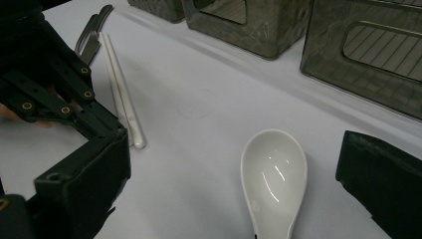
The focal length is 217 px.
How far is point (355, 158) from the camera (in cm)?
7.7
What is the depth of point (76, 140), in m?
0.20
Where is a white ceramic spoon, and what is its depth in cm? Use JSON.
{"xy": [274, 179], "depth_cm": 14.8}
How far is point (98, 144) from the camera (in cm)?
6.7
